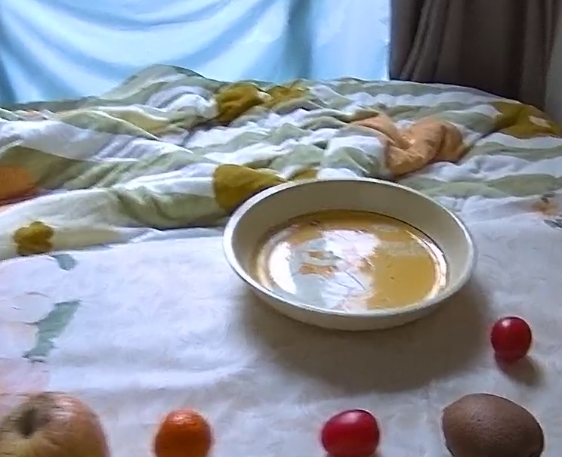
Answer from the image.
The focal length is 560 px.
Operator: Tell me which of point (285,145) and point (171,10) sits nearer to the lens.
Robot: point (285,145)
Operator: distance camera point (485,420)
(in metres)
Robot: 0.278 m
Operator: Give me the depth of point (3,436). (in metres)
Robot: 0.258 m
